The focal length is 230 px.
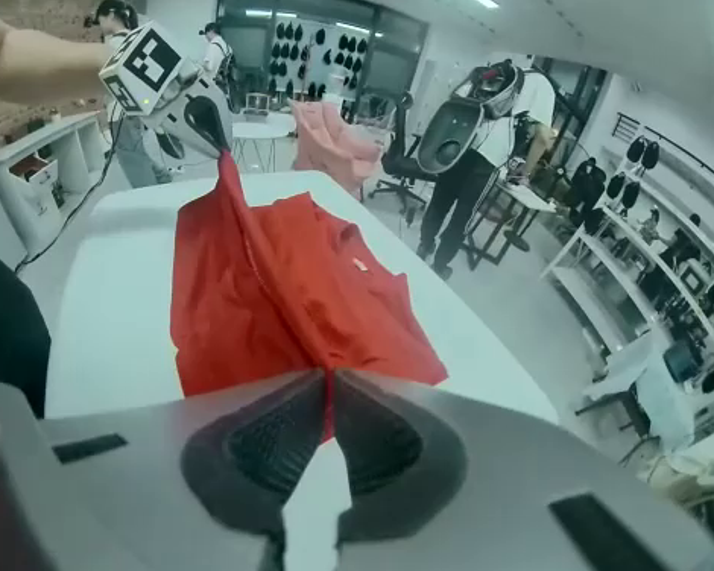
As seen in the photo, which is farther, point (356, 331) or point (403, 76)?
point (403, 76)

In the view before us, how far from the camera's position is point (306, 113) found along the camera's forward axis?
152.6cm

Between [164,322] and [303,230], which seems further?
[303,230]

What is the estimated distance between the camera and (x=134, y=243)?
27.3 cm

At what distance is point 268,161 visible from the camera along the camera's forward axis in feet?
7.969

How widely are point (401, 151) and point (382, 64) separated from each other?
2758 millimetres

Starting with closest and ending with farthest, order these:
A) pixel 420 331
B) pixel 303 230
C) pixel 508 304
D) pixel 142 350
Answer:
pixel 142 350 → pixel 420 331 → pixel 303 230 → pixel 508 304

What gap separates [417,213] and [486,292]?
1118 mm

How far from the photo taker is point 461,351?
12.98 inches

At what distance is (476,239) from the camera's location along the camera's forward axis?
7.858 feet

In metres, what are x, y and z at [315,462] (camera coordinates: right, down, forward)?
(-0.035, 0.168, 0.189)

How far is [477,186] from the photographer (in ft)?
3.966

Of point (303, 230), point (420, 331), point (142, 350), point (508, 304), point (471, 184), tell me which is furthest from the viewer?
point (508, 304)

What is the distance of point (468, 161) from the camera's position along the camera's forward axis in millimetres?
1161

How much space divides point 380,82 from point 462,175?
360.6cm

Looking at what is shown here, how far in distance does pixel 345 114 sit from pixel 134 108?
4.569 m

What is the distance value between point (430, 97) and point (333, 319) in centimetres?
437.2

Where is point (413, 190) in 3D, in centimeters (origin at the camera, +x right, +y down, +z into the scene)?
(72.0, -114.9, 265.0)

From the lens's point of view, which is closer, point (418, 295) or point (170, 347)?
point (170, 347)

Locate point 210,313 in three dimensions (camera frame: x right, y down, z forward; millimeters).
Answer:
(-162, 35, 226)

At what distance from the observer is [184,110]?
0.182 metres

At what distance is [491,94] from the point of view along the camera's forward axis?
2.971 feet

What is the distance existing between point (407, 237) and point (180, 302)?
1986 millimetres
